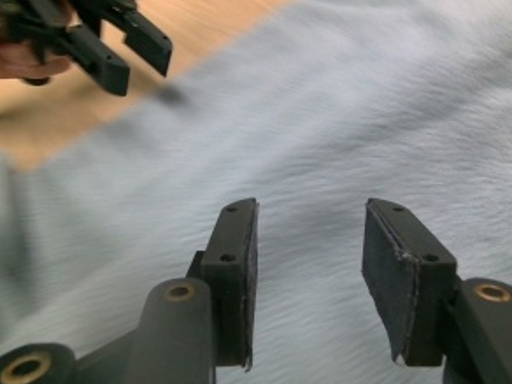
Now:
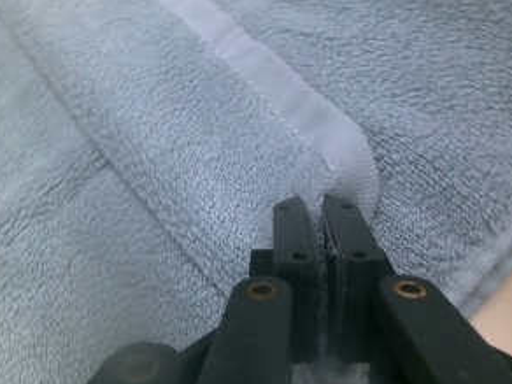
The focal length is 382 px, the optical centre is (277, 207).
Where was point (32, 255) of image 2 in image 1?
hidden
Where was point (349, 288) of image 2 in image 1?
on the gripper
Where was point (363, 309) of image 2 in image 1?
on the gripper
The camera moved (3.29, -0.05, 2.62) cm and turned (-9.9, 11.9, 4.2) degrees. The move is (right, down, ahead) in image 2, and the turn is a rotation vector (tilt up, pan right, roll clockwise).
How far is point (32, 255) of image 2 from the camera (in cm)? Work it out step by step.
Same point in image 1: hidden, so can't triangulate
Estimated depth: about 14.2 cm
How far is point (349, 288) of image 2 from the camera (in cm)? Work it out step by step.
Same point in image 1: it moves with the camera, so can't triangulate
Estimated depth: about 7.8 cm
